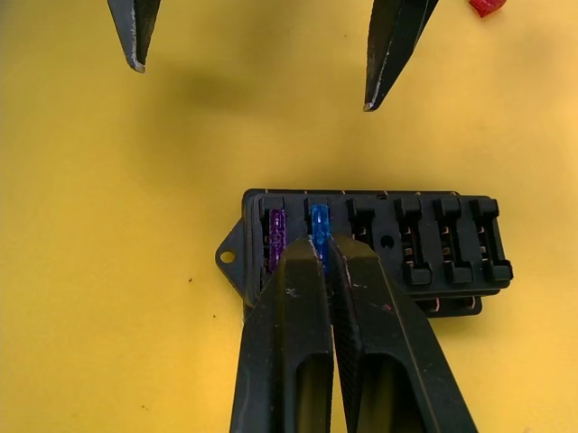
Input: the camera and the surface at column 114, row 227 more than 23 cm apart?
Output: No.
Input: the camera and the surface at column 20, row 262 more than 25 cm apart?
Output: No.
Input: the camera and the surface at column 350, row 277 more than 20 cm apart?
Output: No.
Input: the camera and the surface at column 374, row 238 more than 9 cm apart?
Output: Yes.
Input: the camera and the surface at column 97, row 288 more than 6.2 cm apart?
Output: Yes.
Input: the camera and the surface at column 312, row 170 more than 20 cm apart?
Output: No.
